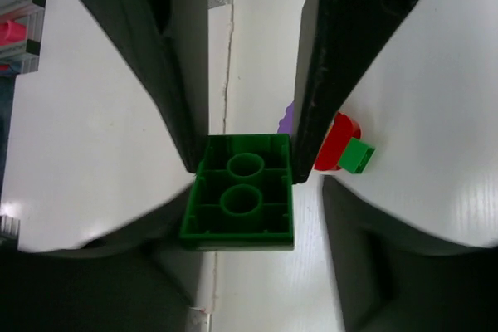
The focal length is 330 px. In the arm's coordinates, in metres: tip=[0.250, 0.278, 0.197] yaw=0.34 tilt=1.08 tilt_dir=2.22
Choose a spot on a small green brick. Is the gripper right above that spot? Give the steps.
Small green brick: at (357, 155)
Where the gripper would land: (368, 182)
Error right in the picture ≈ -0.004 m
Error up in the picture ≈ 0.026 m
Picture right, in the arm's axes = (cos(yaw), sin(yaw)) = (cos(0.34), sin(0.34)) = (0.943, 0.333)
Picture up, in the arm's axes = (-sin(yaw), cos(yaw)) = (-0.333, 0.943)
Move = error right * picture right + error up * picture up = -0.004 * (0.943, 0.333) + 0.026 * (-0.333, 0.943) = (-0.012, 0.023) m
Goal = tip + move = (0.250, 0.278) + (-0.012, 0.023) = (0.238, 0.301) m
Distance to move = sqrt((-0.012)^2 + 0.023^2) = 0.026 m
Lined up (within 0.02 m)? 0.026 >= 0.02, so no
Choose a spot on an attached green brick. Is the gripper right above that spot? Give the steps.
Attached green brick: at (241, 205)
Where the gripper would land: (368, 182)
Error right in the picture ≈ 0.013 m (measured parallel to the ground, though from here the point appears left of the landing spot)
Error up in the picture ≈ -0.007 m
Picture right, in the arm's axes = (cos(yaw), sin(yaw)) = (cos(0.34), sin(0.34)) = (0.943, 0.333)
Picture up, in the arm's axes = (-sin(yaw), cos(yaw)) = (-0.333, 0.943)
Move = error right * picture right + error up * picture up = 0.013 * (0.943, 0.333) + (-0.007) * (-0.333, 0.943) = (0.015, -0.002) m
Goal = tip + move = (0.250, 0.278) + (0.015, -0.002) = (0.265, 0.276) m
Distance to move = sqrt(0.015^2 + (-0.002)^2) = 0.015 m
Lined up (within 0.02 m)? 0.015 < 0.02, so yes
